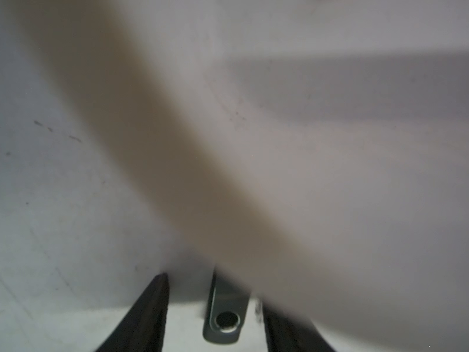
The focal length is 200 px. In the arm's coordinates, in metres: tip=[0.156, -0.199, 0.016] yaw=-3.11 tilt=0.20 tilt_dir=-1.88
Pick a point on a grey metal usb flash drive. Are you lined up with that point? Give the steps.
Grey metal usb flash drive: at (223, 320)
Spot straight below the gripper: (219, 285)
Offset right in the picture ≈ 0.002 m
Offset up in the picture ≈ -0.015 m
Picture right, in the arm's axes = (cos(yaw), sin(yaw)) = (cos(-3.11), sin(-3.11)) = (-1.000, -0.032)
Picture up, in the arm's axes = (-sin(yaw), cos(yaw)) = (0.032, -1.000)
Move = offset right × picture right + offset up × picture up = 0.002 × (-1.000, -0.032) + (-0.015) × (0.032, -1.000) = (-0.002, 0.015) m
Target = tip + move = (0.156, -0.199) + (-0.002, 0.015) = (0.154, -0.184) m
Distance to move = √((-0.002)² + 0.015²) = 0.015 m
Lined up (within 0.02 m)? 0.015 < 0.02, so yes
